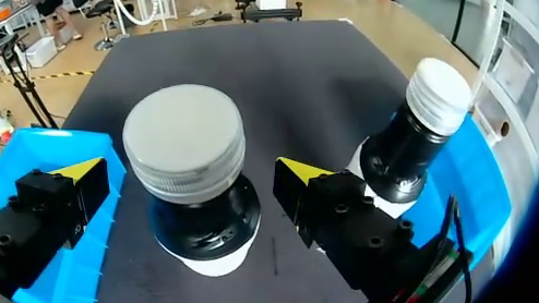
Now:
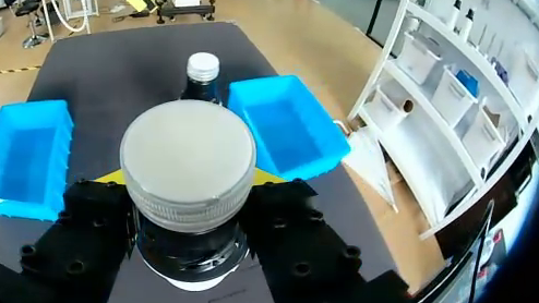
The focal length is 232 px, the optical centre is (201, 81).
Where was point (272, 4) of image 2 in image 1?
[357, 8]
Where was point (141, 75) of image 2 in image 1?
[240, 91]
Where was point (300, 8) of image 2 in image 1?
[384, 12]
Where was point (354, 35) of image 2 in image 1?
[440, 43]
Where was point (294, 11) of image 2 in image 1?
[378, 16]
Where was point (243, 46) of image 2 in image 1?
[369, 52]
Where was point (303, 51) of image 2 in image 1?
[396, 61]
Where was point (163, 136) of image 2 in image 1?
moved
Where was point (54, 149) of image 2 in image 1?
hidden
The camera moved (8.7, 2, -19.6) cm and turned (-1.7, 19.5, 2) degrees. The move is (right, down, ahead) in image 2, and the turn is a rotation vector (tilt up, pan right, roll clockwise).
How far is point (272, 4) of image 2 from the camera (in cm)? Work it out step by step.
In image 1: (357, 8)
Lens distortion: too large to triangulate
Estimated depth ≈ 334.8 cm
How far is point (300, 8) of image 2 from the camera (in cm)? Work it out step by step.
In image 1: (384, 12)
Lens distortion: too large to triangulate
Estimated depth ≈ 337.6 cm
